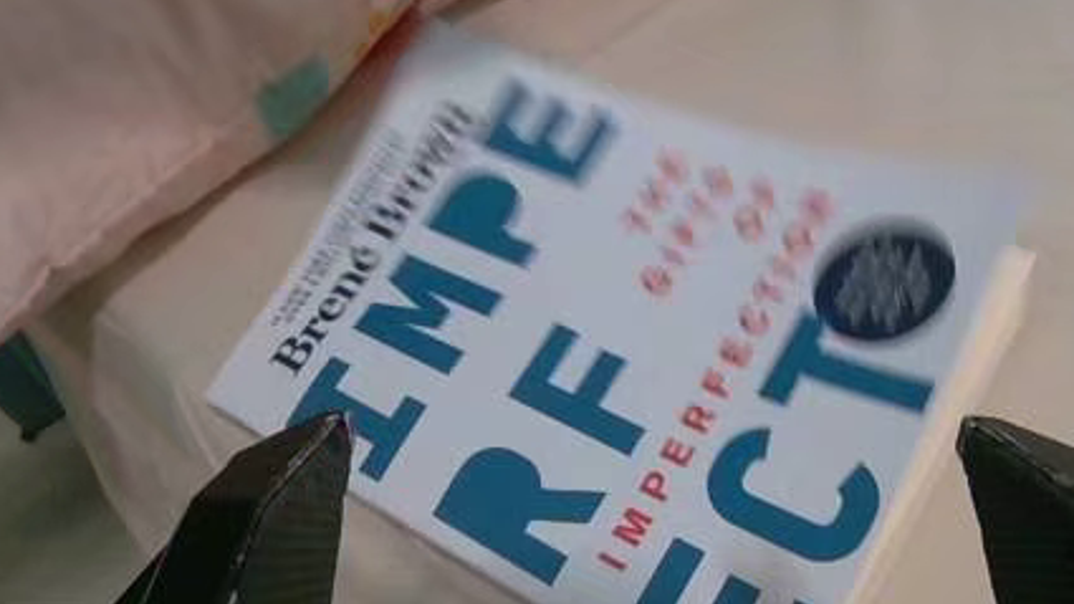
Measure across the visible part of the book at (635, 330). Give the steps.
True size ≈ 14.0 cm
Edges: (493, 577), (749, 133)
Size in the image = √((749 - 493)² + (577 - 133)²) = 513 px
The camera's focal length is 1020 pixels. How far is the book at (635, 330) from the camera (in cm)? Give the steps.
Distance = focal length × true size / size in the image = 1020 × 14.0 / 513 = 27.8 cm
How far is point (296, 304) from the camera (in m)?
0.328
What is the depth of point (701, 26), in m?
0.436
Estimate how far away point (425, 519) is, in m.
0.274
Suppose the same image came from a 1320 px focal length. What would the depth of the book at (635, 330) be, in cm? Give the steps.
Distance = focal length × true size / size in the image = 1320 × 14.0 / 513 = 36.0 cm
